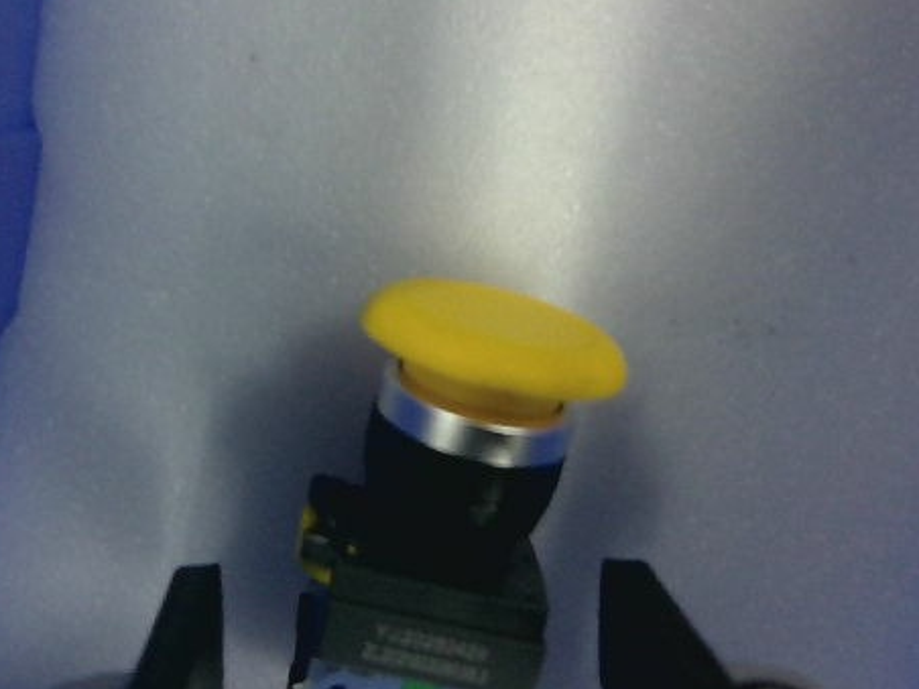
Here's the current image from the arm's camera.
<question>How big is the sideways gap from the hand to the yellow cap, and which way?</question>
<answer>0.009 metres right.</answer>
<question>How big a vertical shift, in the tool frame, aims the gripper at the yellow cap?
[A] 0.049 metres down [B] 0.049 metres up</question>
<answer>B</answer>
